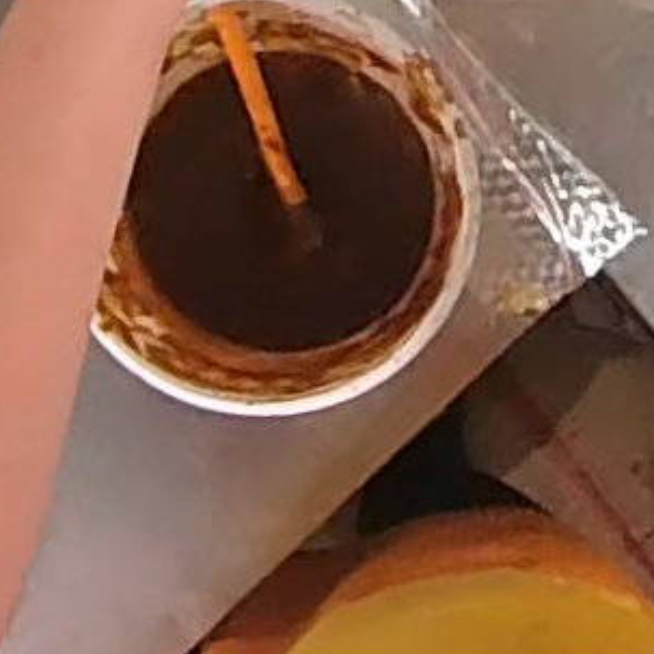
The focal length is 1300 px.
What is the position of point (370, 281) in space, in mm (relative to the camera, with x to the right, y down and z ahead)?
(24, -25, 721)

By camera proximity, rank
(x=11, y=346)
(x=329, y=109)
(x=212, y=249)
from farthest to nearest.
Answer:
(x=212, y=249) → (x=329, y=109) → (x=11, y=346)

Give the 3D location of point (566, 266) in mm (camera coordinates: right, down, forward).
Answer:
(136, -34, 731)

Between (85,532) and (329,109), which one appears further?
(85,532)

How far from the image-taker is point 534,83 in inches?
28.48

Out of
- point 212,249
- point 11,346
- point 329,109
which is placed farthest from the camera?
point 212,249

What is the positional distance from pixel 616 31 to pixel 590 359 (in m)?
0.80

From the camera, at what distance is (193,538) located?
78.9cm

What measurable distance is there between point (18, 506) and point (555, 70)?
0.44 meters

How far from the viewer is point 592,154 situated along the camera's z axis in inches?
28.62

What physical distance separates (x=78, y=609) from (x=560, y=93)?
1.331 feet

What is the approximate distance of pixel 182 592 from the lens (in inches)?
31.01

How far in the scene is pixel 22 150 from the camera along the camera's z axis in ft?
1.24

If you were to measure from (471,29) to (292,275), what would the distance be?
6.72 inches

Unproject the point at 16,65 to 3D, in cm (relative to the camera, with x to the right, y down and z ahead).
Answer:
(-8.7, -7.4, 37.5)

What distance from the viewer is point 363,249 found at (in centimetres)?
71.7

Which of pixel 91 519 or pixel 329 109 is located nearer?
pixel 329 109

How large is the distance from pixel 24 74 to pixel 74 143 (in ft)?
0.08

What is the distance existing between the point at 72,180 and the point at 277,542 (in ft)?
1.44

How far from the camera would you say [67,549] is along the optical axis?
783 millimetres

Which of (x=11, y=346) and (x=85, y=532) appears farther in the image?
(x=85, y=532)

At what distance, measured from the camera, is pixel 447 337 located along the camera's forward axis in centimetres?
73.8

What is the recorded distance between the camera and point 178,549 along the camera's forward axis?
2.587ft
